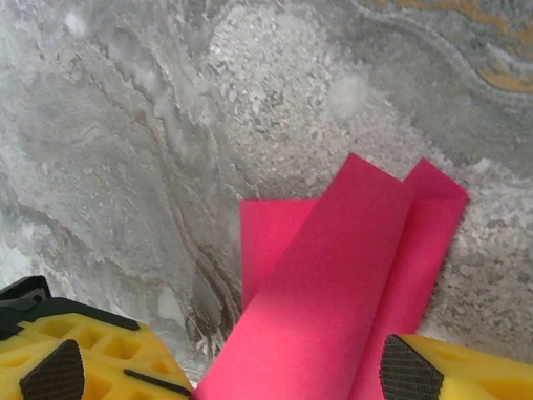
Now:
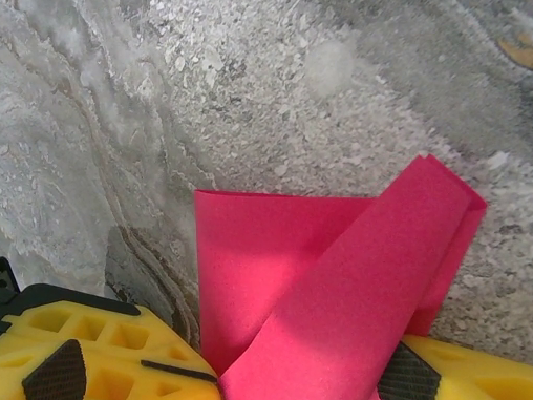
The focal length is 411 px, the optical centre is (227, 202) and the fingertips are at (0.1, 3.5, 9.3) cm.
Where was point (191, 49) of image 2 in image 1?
[241, 84]
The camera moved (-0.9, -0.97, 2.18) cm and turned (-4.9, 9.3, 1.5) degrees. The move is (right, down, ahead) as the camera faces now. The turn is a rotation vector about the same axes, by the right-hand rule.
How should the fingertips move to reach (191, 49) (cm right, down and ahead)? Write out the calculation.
Match in image 1: (241, 84)
Lens distortion: small
Without the rotation = (241, 84) rotated by (4.9, -9.3, -1.5) degrees = (170, 44)
Disparity in x = 170 - 191 = -21 px
Pixels from centre = 170 - 227 = -57 px
Depth = (focal length * move right - pixels from centre * move ahead) / disparity = (411 * (-0.9) - (-57) * 2.18) / (-21) = (-369.9 - (-124.26)) / (-21) = -245.64 / (-21) = 11.7 cm
Right of the camera = (x - centre x) * depth / focal length = (191 - 227) * 11.7 / 411 = -1.0 cm
Down from the camera = (y - centre y) * depth / focal length = (49 - 202) * 11.7 / 411 = -4.4 cm
Offset = (right, down, depth) - fingertips = (-1.0, -4.4, 11.7) - (0.1, 3.5, 9.3) = (-1.1, -7.9, 2.4) cm
Is that point where the fingertips would close? no
